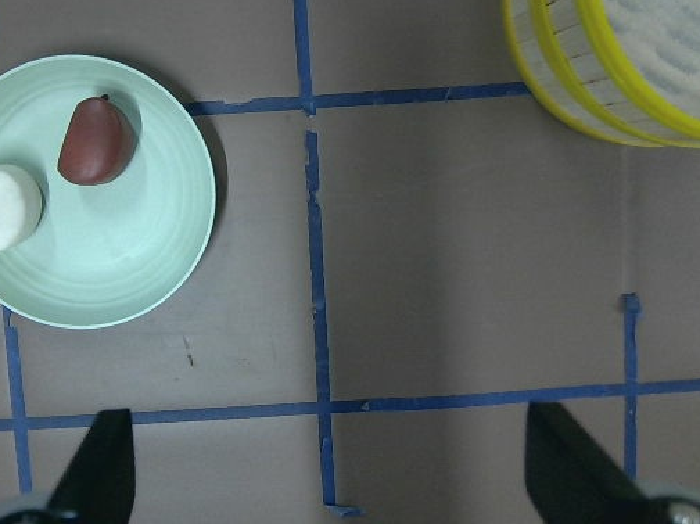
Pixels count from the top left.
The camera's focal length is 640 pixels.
Query: What is the distance between the camera and the plate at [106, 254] (m)? Tell me briefly.
Result: Measured from the camera, the plate is 0.492 m away.
Query: Which way to the plate from the tool tip, left or right? Use a full sentence.
Result: To grasp the plate, the jaws have to slide left.
